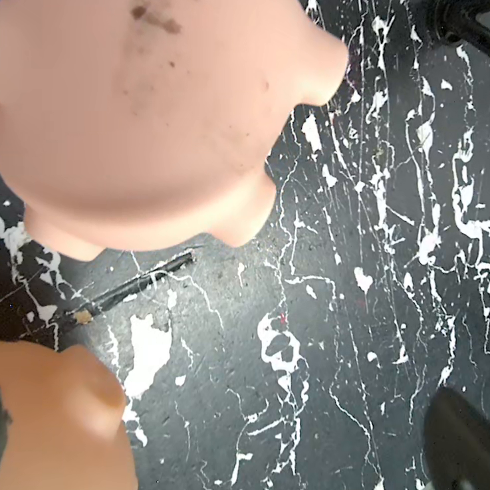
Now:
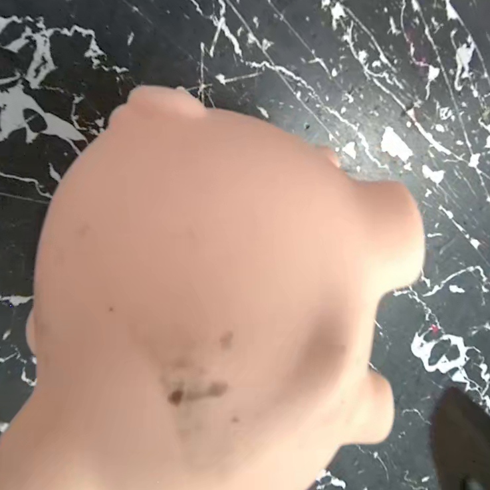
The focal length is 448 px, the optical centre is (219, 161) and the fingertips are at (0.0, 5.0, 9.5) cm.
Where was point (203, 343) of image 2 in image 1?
out of view
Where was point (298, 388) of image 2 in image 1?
[227, 79]
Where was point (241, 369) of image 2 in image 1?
[196, 25]
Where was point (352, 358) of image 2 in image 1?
[269, 102]
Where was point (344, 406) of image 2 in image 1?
[243, 149]
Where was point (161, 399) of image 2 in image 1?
[126, 7]
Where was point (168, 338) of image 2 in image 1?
out of view
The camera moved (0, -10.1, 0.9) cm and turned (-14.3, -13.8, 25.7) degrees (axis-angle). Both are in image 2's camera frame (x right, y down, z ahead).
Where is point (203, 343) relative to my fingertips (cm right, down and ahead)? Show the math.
Same point in image 1: out of view, so can't triangulate
Estimated depth ~ 9.8 cm
Right of the camera ~ -0.3 cm
Down from the camera ~ 3.7 cm
Offset = (right, down, depth) - fingertips = (-0.3, 3.7, 9.8) - (0.0, 5.0, 9.5) = (-0.3, -1.3, 0.3) cm
Is that point where the fingertips would close? maybe
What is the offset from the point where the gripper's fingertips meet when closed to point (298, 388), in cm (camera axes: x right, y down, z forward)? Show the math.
Same point in image 1: (227, 79)
Lens distortion: small
Without the rotation = (227, 79) rotated by (14.3, 13.8, -25.7) degrees = (272, -65)
Disparity in y = -65 - 388 = -453 px
Pixels from centre = -65 - 161 = -226 px
Depth = (focal length * move down - pixels from centre * move ahead) / disparity = (448 * (-10.1) - (-226) * 0.9) / (-453) = (-4524.8 - (-203.4)) / (-453) = -4321.4 / (-453) = 9.5 cm
Right of the camera ~ 1.7 cm
Down from the camera ~ 4.5 cm
Offset = (right, down, depth) - fingertips = (1.7, 4.5, 9.5) - (0.0, 5.0, 9.5) = (1.7, -0.5, 0.0) cm
Is that point where the fingertips would close? yes
